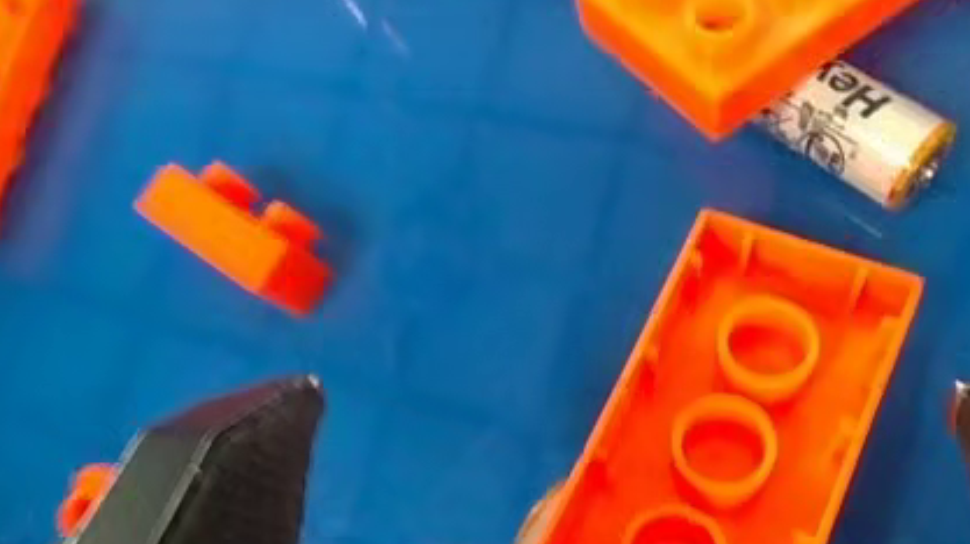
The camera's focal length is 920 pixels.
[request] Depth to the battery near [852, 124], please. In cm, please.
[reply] 13.0 cm
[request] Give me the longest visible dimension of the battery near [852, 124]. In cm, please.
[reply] 2.4 cm
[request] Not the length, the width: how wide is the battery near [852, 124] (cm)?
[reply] 1.4 cm
